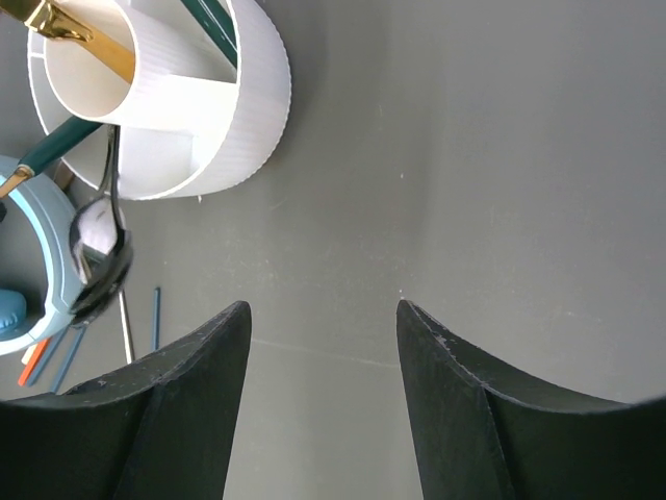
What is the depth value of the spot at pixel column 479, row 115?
26.7 cm

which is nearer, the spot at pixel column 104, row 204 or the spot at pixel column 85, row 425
the spot at pixel column 85, row 425

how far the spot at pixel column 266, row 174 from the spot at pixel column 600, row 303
25.3 cm

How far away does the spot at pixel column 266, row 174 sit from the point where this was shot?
31.9 cm

